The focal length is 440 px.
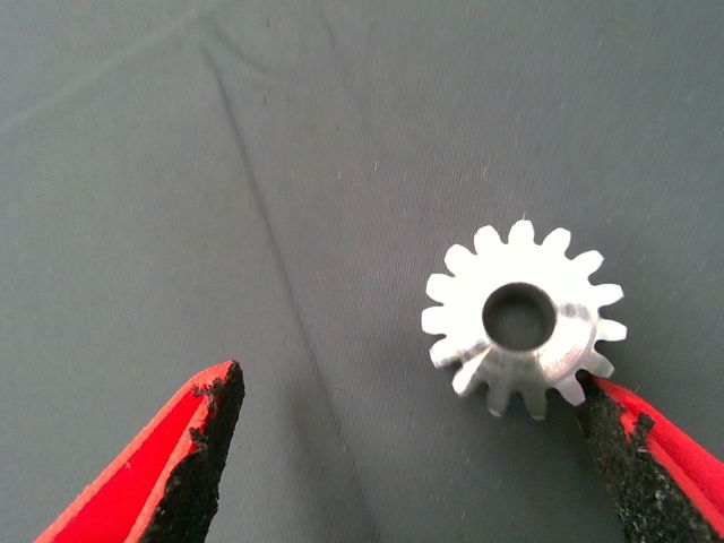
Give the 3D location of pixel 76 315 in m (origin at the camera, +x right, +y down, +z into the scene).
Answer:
(-0.099, 0.013, 0.146)

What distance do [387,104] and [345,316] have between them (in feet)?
0.213

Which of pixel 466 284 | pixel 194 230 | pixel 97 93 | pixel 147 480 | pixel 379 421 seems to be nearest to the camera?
pixel 147 480

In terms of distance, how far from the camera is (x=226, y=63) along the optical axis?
0.491 feet

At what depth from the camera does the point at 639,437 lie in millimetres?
73

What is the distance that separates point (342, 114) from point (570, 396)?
0.331 feet

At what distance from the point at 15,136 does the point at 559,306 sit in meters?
0.202

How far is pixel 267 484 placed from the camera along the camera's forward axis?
0.396ft

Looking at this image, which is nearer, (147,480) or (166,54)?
(147,480)

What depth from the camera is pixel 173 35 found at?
0.517 ft

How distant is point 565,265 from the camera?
0.295ft

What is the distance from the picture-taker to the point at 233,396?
88mm

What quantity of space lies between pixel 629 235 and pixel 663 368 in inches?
1.30

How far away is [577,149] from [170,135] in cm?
12.9

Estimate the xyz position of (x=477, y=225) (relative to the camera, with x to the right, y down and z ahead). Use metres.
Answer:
(0.029, -0.014, 0.120)

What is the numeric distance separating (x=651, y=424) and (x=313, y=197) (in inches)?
3.94

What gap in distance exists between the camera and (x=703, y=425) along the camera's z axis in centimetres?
9.9

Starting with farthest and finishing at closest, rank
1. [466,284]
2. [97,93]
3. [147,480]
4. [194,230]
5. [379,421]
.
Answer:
[97,93] → [194,230] → [379,421] → [466,284] → [147,480]

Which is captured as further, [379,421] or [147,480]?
[379,421]

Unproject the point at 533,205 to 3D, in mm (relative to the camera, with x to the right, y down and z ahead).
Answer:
(44, -19, 117)

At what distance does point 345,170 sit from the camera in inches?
5.20

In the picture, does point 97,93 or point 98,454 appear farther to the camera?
point 97,93

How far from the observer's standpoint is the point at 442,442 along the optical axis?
112mm
